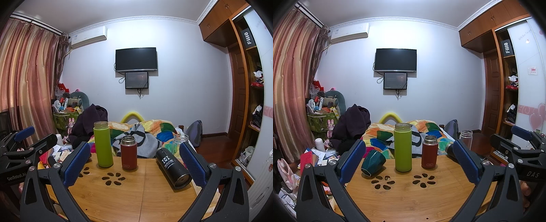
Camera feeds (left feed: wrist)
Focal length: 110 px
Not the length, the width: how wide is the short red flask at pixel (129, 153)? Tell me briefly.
Probably around 0.059 meters.
